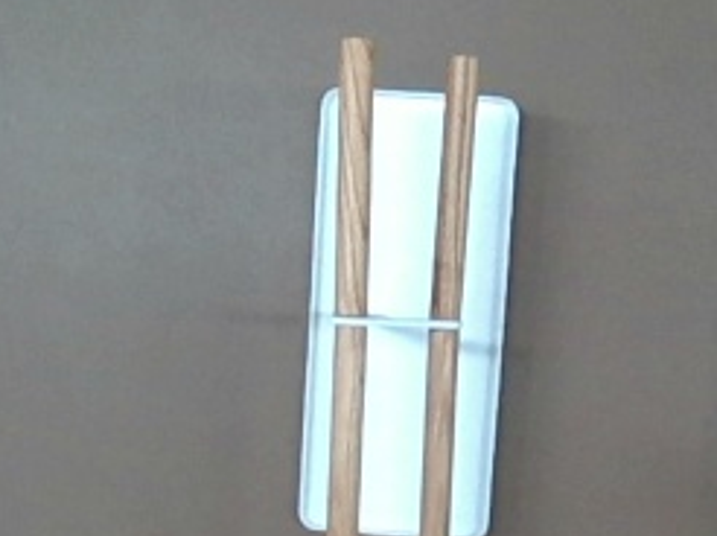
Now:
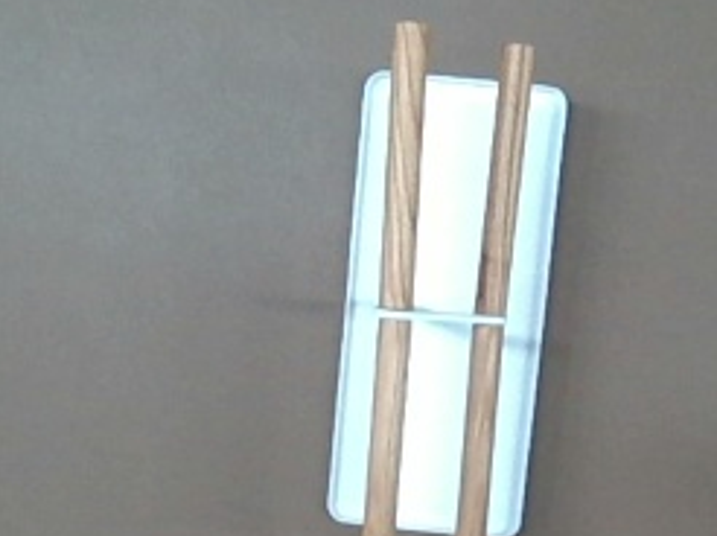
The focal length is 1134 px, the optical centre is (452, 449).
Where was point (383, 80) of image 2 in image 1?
[336, 95]
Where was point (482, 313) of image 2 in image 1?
[437, 318]
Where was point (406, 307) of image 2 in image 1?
[361, 314]
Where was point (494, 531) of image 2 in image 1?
[458, 533]
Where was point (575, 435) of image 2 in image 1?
[539, 437]
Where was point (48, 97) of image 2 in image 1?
[13, 123]
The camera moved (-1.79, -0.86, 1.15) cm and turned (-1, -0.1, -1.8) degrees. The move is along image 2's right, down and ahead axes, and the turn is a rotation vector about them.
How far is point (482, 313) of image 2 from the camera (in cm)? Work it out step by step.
In image 1: (437, 318)
Lens distortion: small
Corrected for the turn = (437, 318) rotated by (1, 0.1, 1.8) degrees = (443, 298)
Disparity in x = 443 − 482 = -39 px
Pixels from centre = 443 − 452 = -9 px
Depth = (focal length × move right − pixels from centre × move ahead) ÷ disparity = (1134 × (-1.79) − (-9) × 1.15) ÷ (-39) = (-2029.86 − (-10.35)) ÷ (-39) = -2019.51 ÷ (-39) = 51.8 cm
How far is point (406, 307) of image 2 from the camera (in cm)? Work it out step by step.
In image 1: (361, 314)
Lens distortion: small
Corrected for the turn = (361, 314) rotated by (1, 0.1, 1.8) degrees = (367, 291)
Disparity in x = 367 − 406 = -39 px
Pixels from centre = 367 − 452 = -85 px
Depth = (focal length × move right − pixels from centre × move ahead) ÷ disparity = (1134 × (-1.79) − (-85) × 1.15) ÷ (-39) = (-2029.86 − (-97.75)) ÷ (-39) = -1932.11 ÷ (-39) = 49.5 cm
